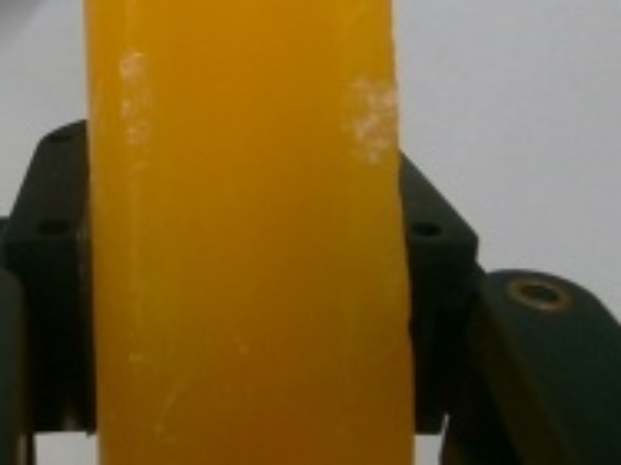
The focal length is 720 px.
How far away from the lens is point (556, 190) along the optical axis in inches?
9.33

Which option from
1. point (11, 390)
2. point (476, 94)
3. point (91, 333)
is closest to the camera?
point (11, 390)

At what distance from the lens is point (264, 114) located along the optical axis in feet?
0.252

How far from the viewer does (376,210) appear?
80mm

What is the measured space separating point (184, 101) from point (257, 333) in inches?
1.01

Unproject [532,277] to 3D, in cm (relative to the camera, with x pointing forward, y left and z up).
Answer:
(8.6, -2.4, -0.5)

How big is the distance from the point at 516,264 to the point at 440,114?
0.164ft

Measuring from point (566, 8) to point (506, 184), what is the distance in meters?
0.066

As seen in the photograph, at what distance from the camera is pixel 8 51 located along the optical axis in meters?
0.207

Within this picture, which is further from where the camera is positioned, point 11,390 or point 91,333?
point 91,333

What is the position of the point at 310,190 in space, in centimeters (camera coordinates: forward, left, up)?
(7.8, 0.0, 0.4)

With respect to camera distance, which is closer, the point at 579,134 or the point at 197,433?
the point at 197,433

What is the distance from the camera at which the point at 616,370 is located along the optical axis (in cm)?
7.2

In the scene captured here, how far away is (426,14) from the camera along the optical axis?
24.0cm

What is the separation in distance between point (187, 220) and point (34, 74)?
15.8cm

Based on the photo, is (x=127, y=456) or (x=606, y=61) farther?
(x=606, y=61)

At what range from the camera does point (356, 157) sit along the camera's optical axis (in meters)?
0.079

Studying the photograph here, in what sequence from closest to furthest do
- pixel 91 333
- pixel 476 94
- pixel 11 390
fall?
pixel 11 390, pixel 91 333, pixel 476 94

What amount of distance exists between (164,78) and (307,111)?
0.016m

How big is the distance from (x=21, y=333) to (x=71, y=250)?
1.4 cm

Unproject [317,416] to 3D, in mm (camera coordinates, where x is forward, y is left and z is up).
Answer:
(78, 0, -19)

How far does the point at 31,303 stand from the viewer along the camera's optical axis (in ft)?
0.257

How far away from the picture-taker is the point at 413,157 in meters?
0.229
